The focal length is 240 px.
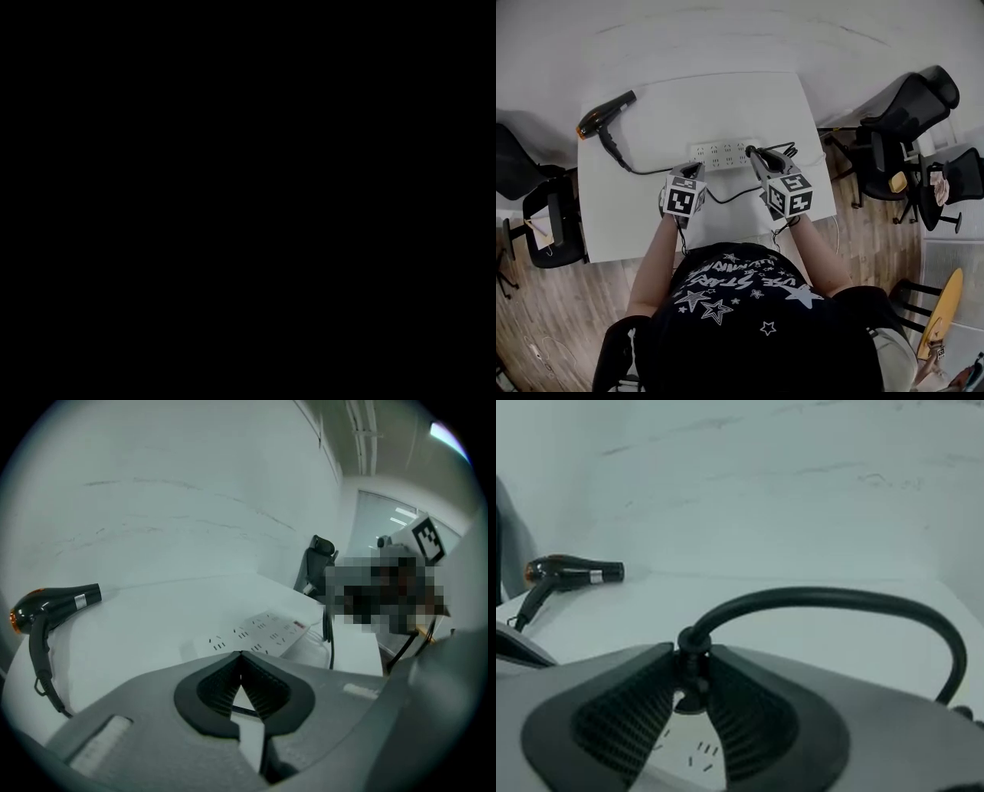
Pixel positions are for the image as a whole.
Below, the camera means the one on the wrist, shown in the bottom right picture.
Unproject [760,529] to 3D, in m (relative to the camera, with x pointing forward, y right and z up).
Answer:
(0.450, 0.040, 0.124)

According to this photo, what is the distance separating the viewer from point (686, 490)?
447mm

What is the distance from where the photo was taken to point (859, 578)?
1.473 feet

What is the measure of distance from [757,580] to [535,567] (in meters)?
0.515

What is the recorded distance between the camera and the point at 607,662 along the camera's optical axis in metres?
0.088

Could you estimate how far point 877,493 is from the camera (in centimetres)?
37.2

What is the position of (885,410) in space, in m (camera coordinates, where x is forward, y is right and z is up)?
(0.301, 0.254, 0.282)

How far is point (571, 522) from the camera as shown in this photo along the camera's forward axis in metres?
0.570

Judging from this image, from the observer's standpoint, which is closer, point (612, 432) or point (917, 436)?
point (917, 436)

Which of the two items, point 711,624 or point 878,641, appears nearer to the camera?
point 711,624

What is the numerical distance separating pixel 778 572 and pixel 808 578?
0.187ft

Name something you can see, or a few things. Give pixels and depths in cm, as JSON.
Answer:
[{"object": "black plug", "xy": [691, 667], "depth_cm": 11.2}]

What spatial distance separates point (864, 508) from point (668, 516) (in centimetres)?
38.6

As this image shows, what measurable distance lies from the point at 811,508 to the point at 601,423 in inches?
20.19

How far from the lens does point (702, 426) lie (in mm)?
376

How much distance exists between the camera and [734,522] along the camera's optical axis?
1.496 ft

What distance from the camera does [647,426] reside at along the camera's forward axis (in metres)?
0.395

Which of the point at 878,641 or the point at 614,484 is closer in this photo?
the point at 878,641
